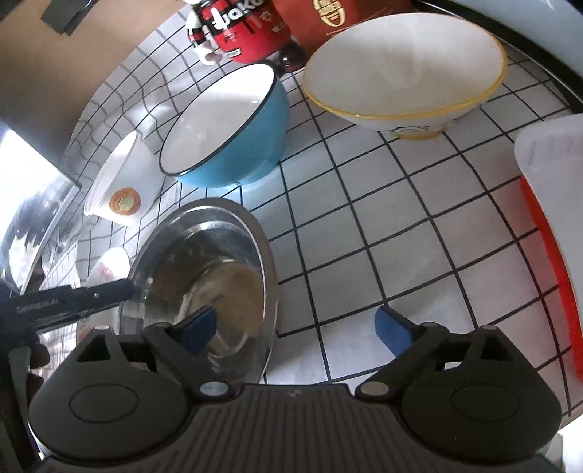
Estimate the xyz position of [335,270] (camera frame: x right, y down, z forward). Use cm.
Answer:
(2.6, 1.9, 18.3)

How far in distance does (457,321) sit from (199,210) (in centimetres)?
17.4

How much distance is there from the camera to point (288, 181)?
0.784ft

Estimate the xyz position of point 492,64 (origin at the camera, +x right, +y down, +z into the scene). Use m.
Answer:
(0.129, -0.116, 0.111)

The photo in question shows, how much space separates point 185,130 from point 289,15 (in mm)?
177

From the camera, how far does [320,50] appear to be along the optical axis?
18.8 cm

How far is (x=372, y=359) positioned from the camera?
14.6cm

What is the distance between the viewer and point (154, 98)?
36.8cm

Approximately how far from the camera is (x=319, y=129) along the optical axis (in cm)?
24.7

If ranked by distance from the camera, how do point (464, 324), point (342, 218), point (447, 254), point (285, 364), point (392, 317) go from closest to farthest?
point (392, 317) → point (464, 324) → point (447, 254) → point (285, 364) → point (342, 218)

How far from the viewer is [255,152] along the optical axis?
204 millimetres

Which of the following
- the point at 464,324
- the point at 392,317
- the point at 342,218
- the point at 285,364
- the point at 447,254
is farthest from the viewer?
the point at 342,218

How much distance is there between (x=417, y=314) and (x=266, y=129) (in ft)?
0.553

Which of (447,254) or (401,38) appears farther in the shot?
(401,38)

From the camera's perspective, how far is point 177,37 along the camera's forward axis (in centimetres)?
32.8

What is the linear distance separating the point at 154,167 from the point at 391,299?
0.352 m

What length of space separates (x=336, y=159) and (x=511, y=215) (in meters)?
0.147

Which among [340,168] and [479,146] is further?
[340,168]

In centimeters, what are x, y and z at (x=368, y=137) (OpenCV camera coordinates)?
(6.2, -9.0, 21.4)

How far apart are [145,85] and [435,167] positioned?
0.490m

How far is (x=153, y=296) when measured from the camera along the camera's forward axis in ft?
0.625

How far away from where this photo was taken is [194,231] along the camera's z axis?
180mm

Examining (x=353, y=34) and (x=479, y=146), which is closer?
(x=479, y=146)
